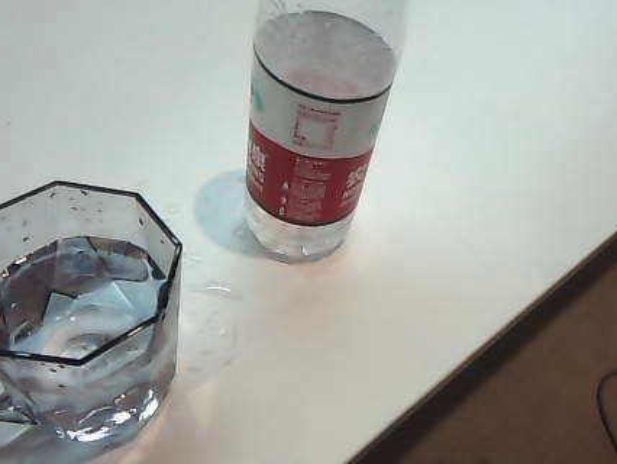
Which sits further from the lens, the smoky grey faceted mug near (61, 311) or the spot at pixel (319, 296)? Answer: The spot at pixel (319, 296).
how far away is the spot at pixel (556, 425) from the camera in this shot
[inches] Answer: 42.9 in.
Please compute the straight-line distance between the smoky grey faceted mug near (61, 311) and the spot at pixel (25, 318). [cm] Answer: 2.6 cm.
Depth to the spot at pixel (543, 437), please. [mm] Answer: 1074 mm.
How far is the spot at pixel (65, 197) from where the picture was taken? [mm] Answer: 274 mm.
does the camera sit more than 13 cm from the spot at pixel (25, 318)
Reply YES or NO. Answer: YES.
